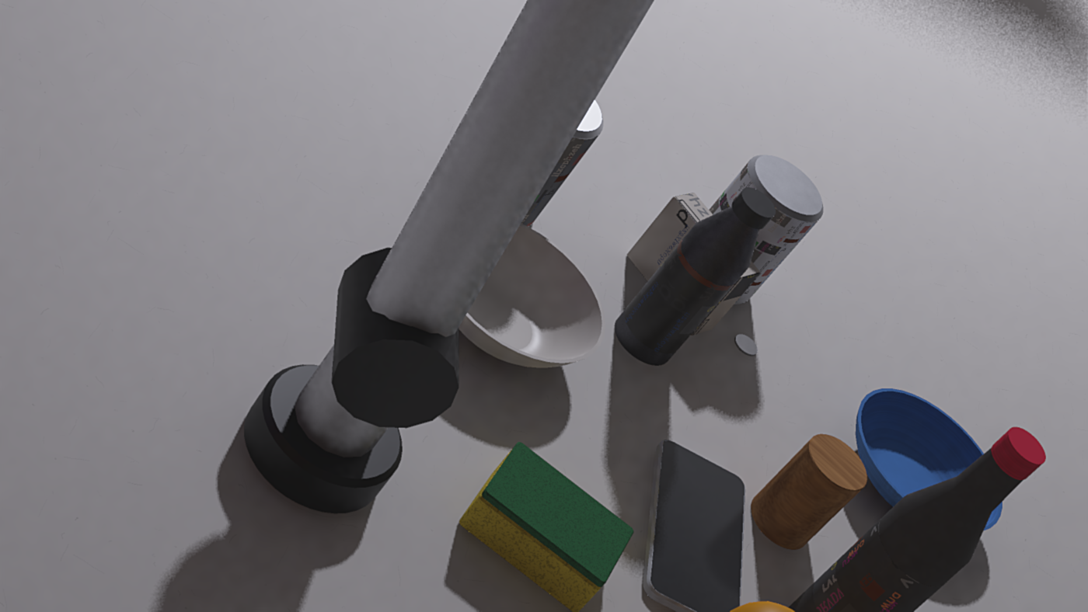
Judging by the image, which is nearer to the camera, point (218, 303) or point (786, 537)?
point (218, 303)

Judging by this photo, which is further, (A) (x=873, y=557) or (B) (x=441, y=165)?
(A) (x=873, y=557)

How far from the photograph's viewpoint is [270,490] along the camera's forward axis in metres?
1.167

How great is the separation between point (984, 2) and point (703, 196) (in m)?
0.828

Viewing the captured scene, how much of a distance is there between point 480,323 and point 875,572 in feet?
1.096

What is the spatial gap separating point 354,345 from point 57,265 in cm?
23.2

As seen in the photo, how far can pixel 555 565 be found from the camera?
121.9cm

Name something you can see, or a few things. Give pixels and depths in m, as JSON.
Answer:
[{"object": "bottle", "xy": [693, 279], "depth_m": 1.409}, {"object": "bowl", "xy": [911, 445], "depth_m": 1.568}]

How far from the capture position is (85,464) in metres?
1.103

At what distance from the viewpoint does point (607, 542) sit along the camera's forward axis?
1.240 meters

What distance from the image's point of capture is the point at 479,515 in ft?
4.009

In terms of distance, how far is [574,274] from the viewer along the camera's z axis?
4.678ft

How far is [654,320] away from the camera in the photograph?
1437 millimetres

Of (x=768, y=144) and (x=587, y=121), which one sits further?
(x=768, y=144)

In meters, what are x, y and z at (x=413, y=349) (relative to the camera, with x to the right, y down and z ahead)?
(-0.075, 0.025, 1.091)

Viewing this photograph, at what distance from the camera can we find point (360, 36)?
61.38 inches

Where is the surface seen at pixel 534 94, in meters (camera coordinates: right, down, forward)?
(-0.005, -0.110, 0.988)

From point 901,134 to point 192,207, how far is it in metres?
0.910
